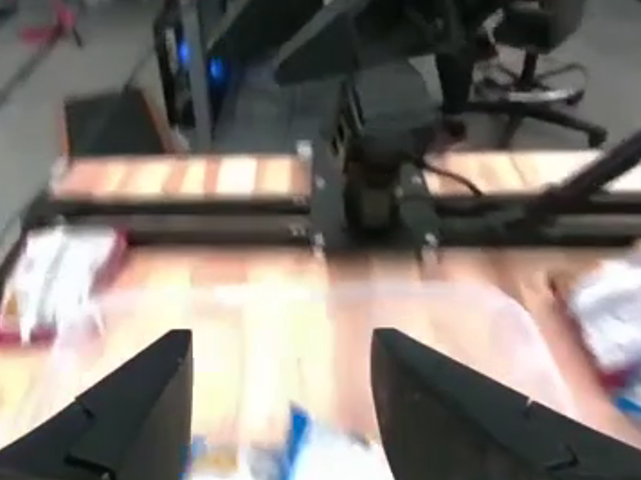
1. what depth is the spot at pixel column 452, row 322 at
The z-distance from the camera to the spot at pixel column 452, row 322 is 49.5 centimetres.
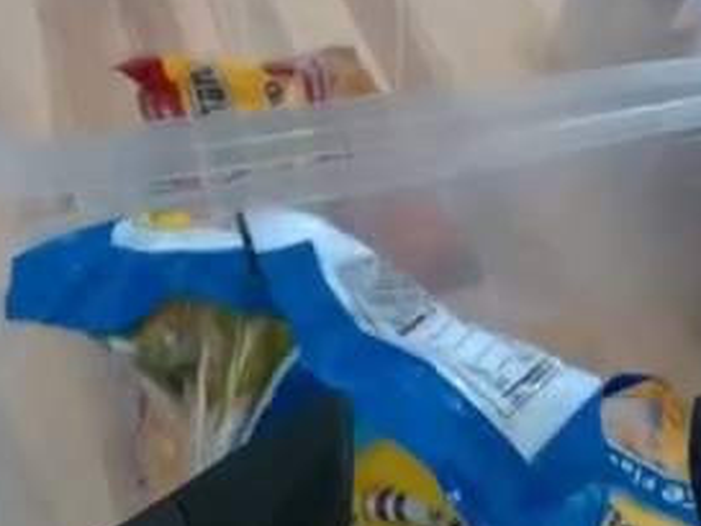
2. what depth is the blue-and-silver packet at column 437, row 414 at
The z-distance from the camera to the blue-and-silver packet at column 437, row 414 is 13.0 centimetres.
